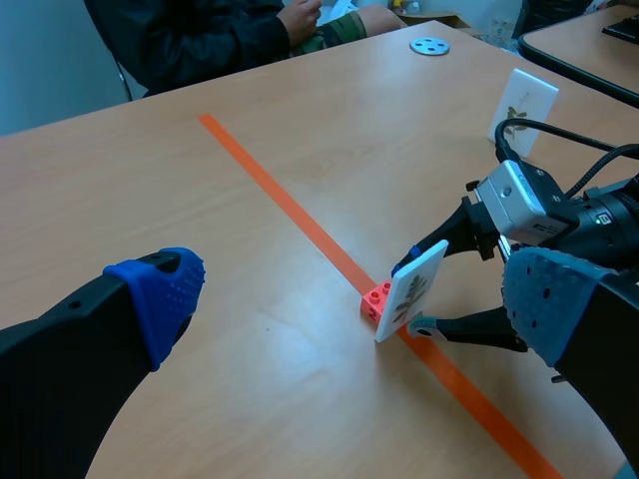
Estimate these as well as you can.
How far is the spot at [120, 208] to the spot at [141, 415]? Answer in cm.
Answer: Close to 23.0 centimeters.
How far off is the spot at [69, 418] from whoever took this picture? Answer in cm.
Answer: It's about 7.1 centimeters away.
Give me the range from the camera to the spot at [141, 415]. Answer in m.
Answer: 0.286 meters from the camera.
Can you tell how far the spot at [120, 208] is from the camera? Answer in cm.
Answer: It's about 42.1 centimeters away.
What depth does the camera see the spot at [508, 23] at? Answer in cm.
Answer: Estimated at 181.3 centimeters.
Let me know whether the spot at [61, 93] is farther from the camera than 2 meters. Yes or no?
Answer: No
